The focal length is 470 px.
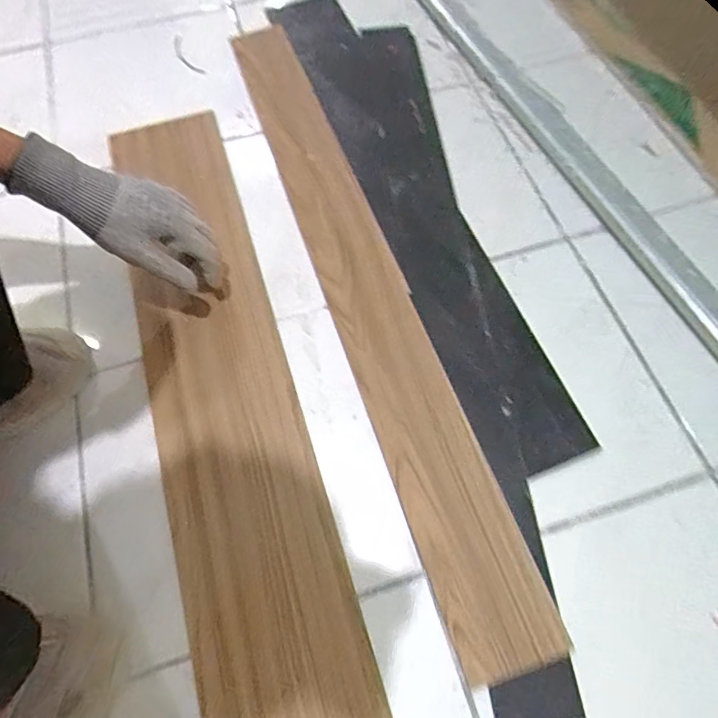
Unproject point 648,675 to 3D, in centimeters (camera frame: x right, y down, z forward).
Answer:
(25.5, 27.9, 41.2)

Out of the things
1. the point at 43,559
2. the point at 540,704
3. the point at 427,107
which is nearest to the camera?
the point at 540,704

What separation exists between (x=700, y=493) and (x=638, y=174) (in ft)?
1.49

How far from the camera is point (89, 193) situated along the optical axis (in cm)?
43.0

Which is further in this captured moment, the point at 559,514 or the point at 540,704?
the point at 559,514

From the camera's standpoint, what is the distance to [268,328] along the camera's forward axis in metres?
0.54

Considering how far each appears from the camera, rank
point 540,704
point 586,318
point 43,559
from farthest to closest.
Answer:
point 586,318
point 43,559
point 540,704

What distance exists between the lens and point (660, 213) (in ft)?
1.99

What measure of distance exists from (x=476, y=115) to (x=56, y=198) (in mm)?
582

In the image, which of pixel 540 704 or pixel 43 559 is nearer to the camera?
pixel 540 704

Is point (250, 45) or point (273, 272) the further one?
point (250, 45)

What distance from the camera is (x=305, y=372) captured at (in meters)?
0.51

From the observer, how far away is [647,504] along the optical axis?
454 mm

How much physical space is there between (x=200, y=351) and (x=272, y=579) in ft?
0.83

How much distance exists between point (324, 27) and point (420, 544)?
0.80 metres

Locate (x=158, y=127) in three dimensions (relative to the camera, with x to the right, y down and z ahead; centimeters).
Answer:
(-28.3, -32.7, 65.9)

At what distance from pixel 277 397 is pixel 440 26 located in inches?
26.41

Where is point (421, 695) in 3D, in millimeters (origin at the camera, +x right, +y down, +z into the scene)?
(53, 285, 396)

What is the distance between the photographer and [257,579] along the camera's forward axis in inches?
17.26

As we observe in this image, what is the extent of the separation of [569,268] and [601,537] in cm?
30.3

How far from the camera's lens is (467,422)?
483mm

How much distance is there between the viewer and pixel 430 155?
26.22 inches

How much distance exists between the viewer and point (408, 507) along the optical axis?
0.46m
